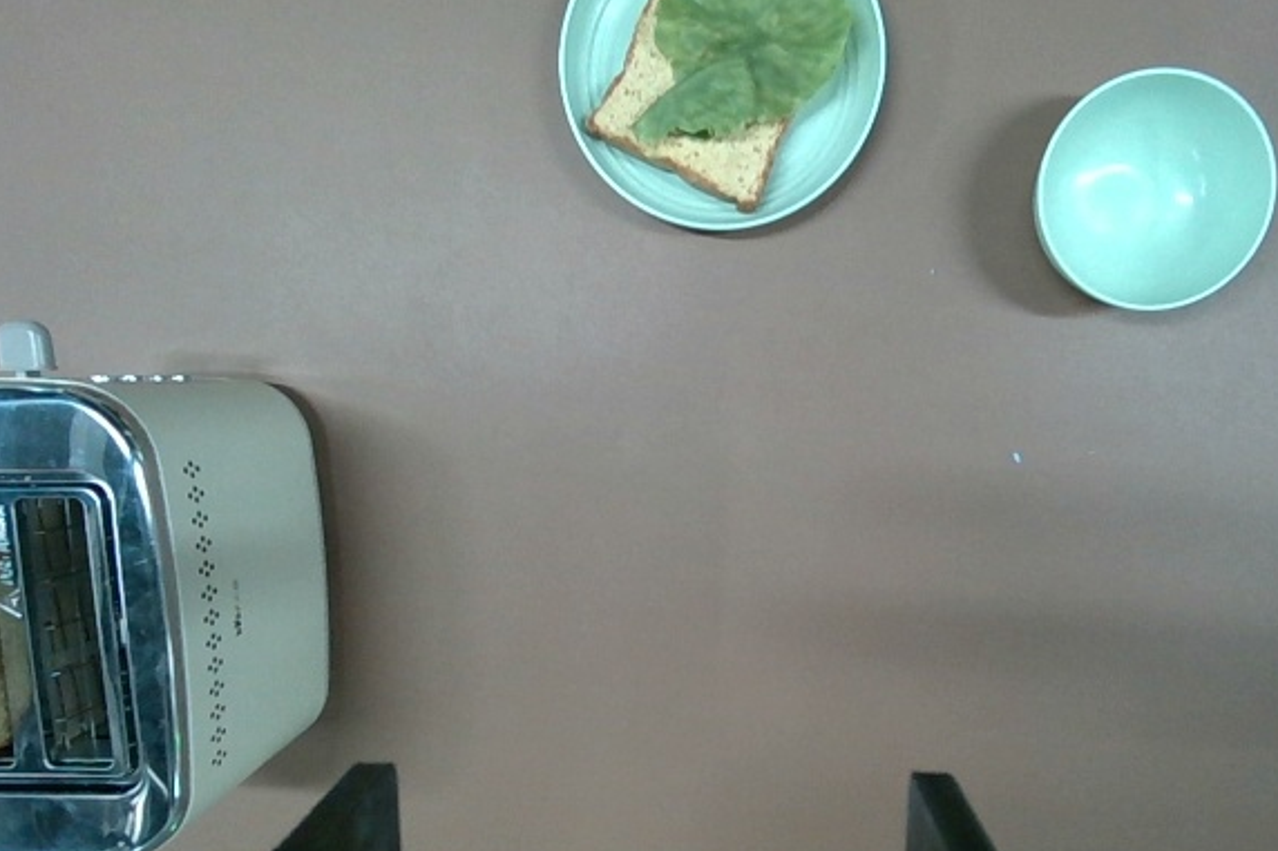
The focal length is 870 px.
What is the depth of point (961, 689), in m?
0.594
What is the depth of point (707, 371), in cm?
57.3
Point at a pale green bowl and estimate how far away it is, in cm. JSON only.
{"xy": [1156, 186], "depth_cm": 53.2}
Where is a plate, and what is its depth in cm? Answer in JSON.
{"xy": [602, 16], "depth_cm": 53.5}
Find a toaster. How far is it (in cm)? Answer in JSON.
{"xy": [237, 595], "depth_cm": 48.0}
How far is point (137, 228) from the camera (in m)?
0.576
